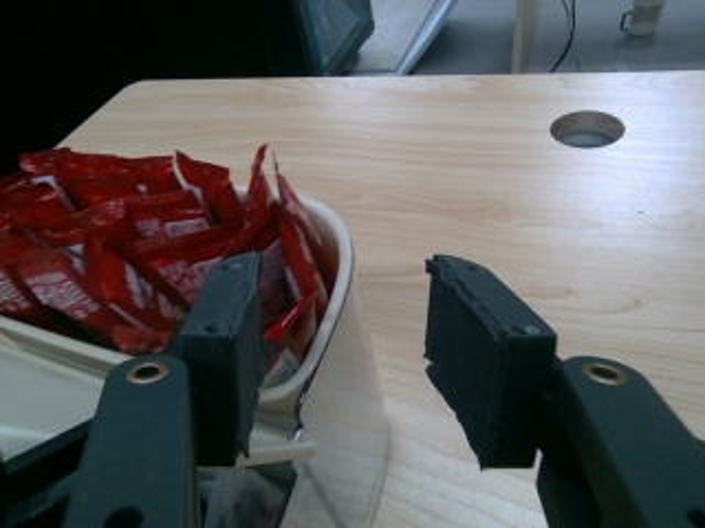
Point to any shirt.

No shirt in view, so I can't say.

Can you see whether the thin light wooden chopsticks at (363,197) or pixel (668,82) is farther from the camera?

This photo doesn't show any thin light wooden chopsticks.

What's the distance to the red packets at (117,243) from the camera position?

149 mm

